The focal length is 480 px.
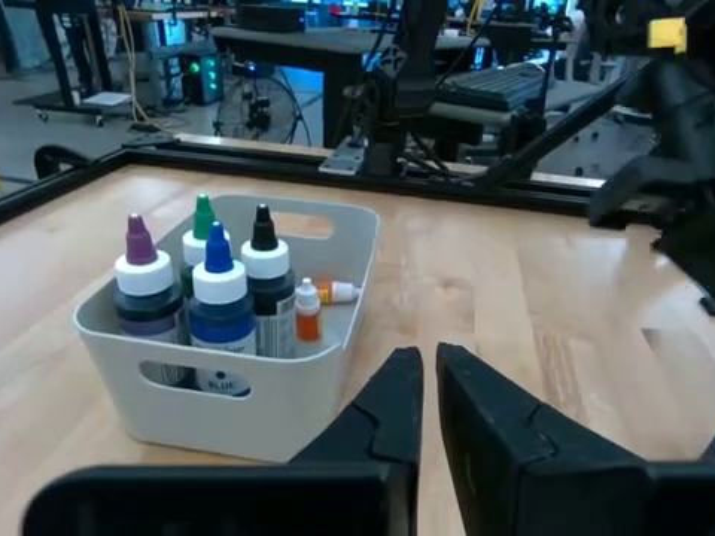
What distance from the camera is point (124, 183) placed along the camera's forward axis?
64.9cm

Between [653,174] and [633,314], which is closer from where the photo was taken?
[653,174]

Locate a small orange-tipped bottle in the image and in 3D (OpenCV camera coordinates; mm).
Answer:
(313, 302), at (-31, 25, 348)

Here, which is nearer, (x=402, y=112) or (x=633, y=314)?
(x=633, y=314)

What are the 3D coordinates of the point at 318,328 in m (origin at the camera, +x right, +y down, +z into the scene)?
(-0.029, 0.045, 0.361)

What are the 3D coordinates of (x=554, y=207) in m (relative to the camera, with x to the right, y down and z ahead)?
(0.262, -0.080, 0.629)

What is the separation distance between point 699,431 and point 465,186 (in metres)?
0.412

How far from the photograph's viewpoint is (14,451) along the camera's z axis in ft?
0.897

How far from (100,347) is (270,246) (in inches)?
3.97

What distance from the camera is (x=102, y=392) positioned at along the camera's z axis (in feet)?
1.035

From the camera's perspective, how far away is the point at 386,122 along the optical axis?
631 mm

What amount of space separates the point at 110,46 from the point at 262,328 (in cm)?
476.9

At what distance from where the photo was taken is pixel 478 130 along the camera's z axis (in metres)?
0.887

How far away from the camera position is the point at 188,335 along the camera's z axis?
0.281 m

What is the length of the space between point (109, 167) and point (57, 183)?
8.9cm

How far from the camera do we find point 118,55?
13.816 ft

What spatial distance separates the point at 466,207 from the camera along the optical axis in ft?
2.071

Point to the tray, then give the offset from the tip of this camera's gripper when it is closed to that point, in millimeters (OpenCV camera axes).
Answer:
(242, 402), offset (-74, 48, 139)

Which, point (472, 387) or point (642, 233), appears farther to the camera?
point (642, 233)
